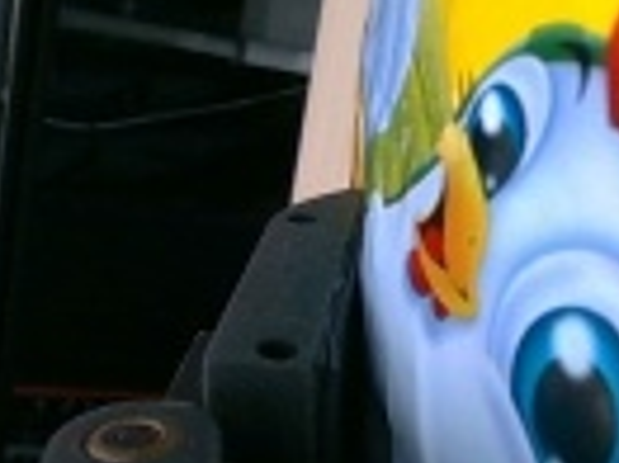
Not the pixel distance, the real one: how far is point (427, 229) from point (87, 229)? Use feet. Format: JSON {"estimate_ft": 5.8}
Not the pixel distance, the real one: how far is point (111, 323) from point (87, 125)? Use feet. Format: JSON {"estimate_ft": 1.2}
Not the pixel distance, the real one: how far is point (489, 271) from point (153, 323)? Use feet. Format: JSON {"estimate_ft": 6.2}
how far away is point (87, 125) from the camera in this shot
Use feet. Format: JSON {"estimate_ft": 6.4}
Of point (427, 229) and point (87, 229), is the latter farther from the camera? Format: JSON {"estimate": true}
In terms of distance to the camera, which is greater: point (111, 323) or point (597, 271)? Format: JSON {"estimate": "point (111, 323)"}
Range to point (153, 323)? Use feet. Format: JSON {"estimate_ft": 6.3}
